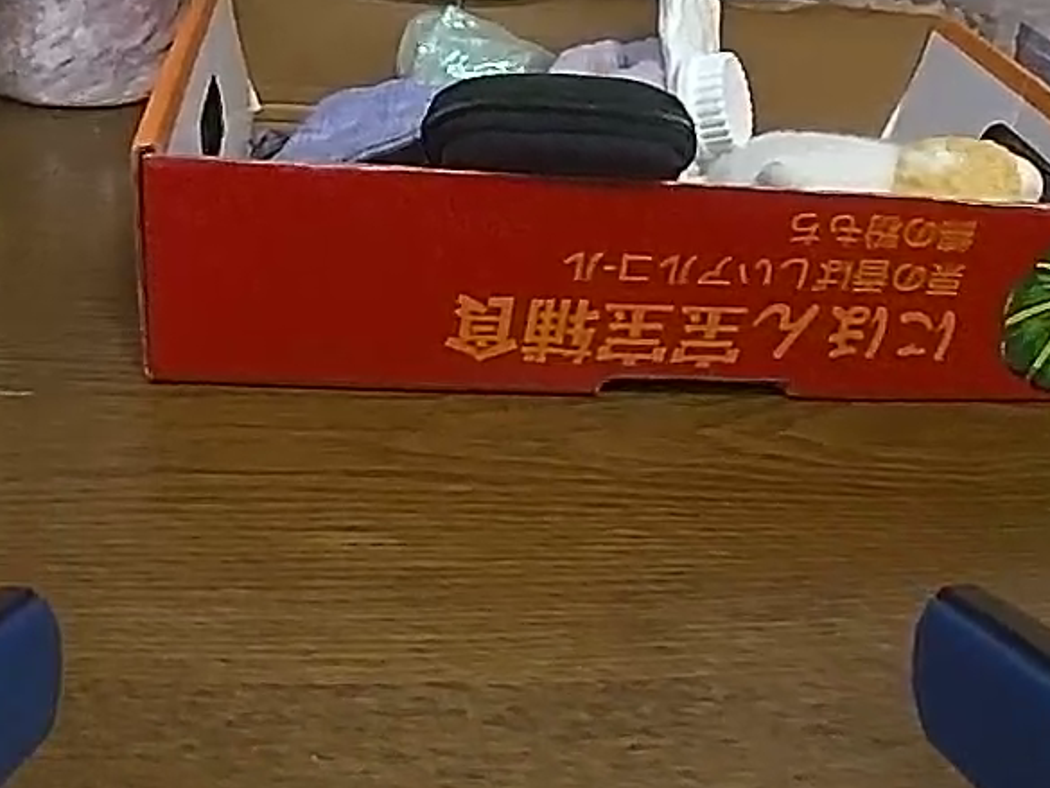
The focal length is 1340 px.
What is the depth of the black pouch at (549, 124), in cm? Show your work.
Physical size ≈ 7.1 cm
Endpoints: (426, 118), (695, 133)
Size in pixels = √((695 - 426)² + (133 - 118)²) = 269 px
Distance from the camera = focal length · physical size / size in pixels = 1340 · 7.1 / 269 = 35.4 cm
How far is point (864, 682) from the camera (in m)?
0.289
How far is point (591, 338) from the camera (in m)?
0.382
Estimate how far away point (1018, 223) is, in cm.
37.6
